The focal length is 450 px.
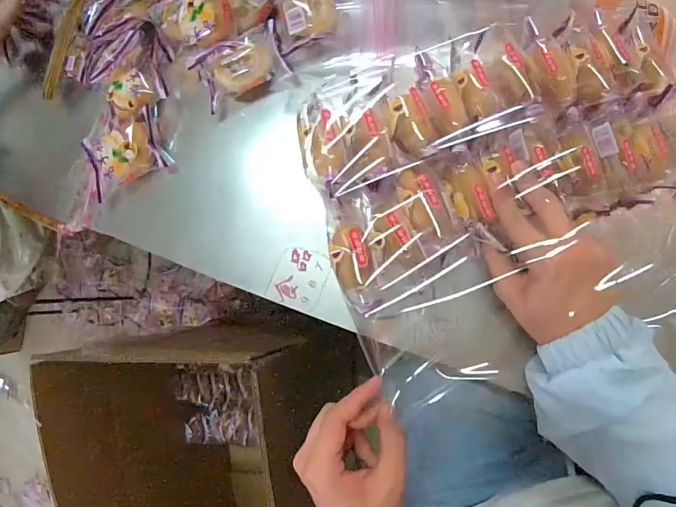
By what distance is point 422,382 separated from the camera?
429mm

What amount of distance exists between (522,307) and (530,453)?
18.4 centimetres

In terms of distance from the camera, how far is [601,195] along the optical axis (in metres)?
0.32

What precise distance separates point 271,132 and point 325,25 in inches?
4.70

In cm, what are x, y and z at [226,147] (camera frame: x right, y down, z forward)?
(-11.6, -10.9, 44.1)

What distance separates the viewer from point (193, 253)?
0.44 metres

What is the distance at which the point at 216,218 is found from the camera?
0.44 metres

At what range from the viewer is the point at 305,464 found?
29.9 centimetres

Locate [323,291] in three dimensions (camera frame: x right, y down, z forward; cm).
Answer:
(-1.3, 3.4, 40.8)

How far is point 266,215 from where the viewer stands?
0.43m

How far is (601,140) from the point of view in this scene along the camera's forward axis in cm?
31.3

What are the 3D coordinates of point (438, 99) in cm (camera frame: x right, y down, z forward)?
(7.7, -12.6, 34.3)

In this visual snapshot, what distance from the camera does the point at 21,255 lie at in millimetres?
619

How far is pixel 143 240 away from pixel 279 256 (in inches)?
6.21

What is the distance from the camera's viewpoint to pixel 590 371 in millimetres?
271

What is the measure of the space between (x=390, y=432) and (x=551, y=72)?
0.31 metres
